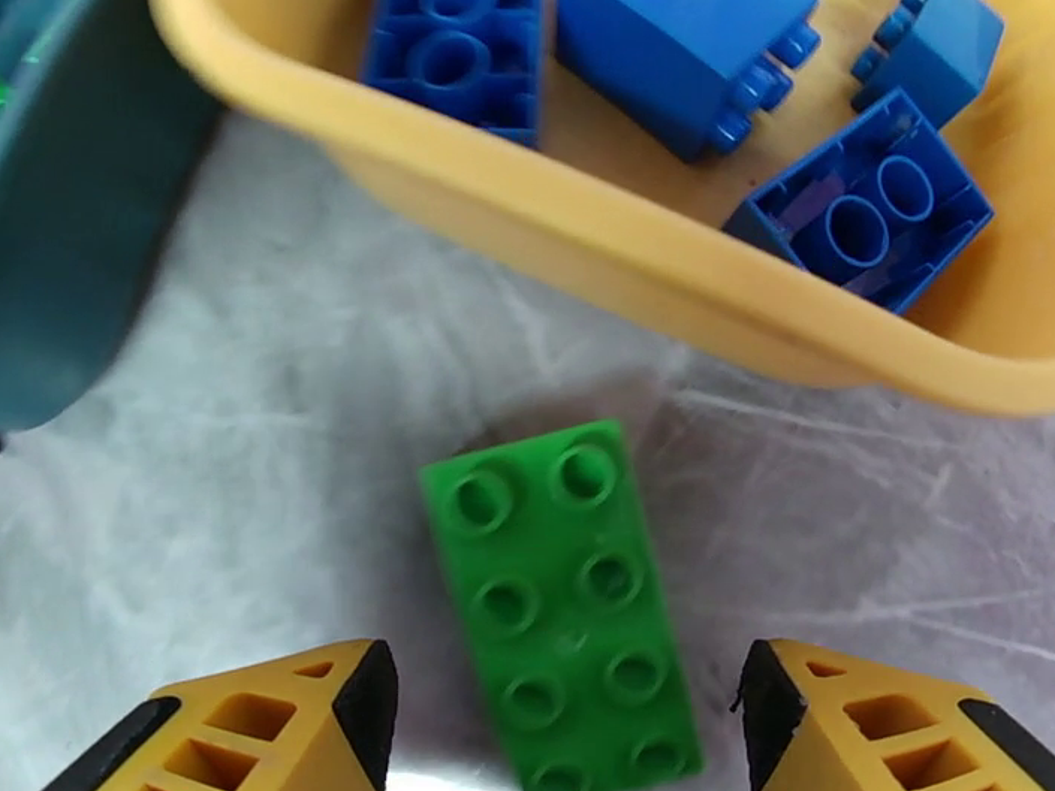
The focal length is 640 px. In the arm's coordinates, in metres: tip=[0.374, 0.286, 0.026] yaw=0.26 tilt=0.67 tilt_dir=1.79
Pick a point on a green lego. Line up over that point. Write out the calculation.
Green lego: at (537, 518)
Going straight down, the gripper lands at: (576, 673)
Offset right in the picture ≈ -0.006 m
Offset up in the picture ≈ 0.025 m
Picture right, in the arm's axes = (cos(yaw), sin(yaw)) = (cos(0.26), sin(0.26)) = (0.966, 0.257)
Picture up, in the arm's axes = (-sin(yaw), cos(yaw)) = (-0.257, 0.966)
Move = offset right · picture right + offset up · picture up = -0.006 · (0.966, 0.257) + 0.025 · (-0.257, 0.966) = (-0.012, 0.023) m
Target = tip + move = (0.374, 0.286) + (-0.012, 0.023) = (0.362, 0.309) m
Distance to move = √((-0.012)² + 0.023²) = 0.026 m
Lined up before moving (within 0.02 m)? 0.026 ≥ 0.02, so no
